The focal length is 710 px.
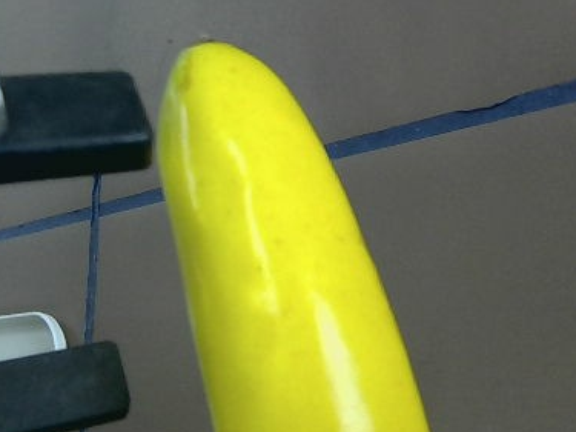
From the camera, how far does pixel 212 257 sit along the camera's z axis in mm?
138

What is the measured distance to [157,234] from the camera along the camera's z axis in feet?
1.548

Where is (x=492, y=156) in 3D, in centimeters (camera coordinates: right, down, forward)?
(9.5, -2.8, 33.1)

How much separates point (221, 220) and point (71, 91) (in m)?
0.038

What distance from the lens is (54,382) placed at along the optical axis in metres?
0.199

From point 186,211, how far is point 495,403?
8.49 inches

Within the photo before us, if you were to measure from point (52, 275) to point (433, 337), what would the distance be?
0.322 meters

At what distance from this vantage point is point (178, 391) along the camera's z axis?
0.435m

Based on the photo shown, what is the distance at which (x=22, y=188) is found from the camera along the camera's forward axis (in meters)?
0.591

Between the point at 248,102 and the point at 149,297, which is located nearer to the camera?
the point at 248,102

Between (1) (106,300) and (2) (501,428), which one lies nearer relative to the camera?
(2) (501,428)

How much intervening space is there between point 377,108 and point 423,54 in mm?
36

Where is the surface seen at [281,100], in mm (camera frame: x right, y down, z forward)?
(-1, -26, 158)

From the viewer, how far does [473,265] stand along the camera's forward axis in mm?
328

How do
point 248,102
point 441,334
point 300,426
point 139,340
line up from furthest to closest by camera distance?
point 139,340 → point 441,334 → point 248,102 → point 300,426

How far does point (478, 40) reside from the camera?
34.5cm

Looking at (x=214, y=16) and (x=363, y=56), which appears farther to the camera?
(x=214, y=16)

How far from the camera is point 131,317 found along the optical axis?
1.558 ft

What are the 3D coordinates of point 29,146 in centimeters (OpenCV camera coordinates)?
(-4.6, -1.2, 12.6)

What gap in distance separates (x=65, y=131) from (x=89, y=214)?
16.03 inches

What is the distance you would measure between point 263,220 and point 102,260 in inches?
15.41

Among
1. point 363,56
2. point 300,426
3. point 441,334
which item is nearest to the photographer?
point 300,426

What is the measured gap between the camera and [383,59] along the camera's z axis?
0.378m
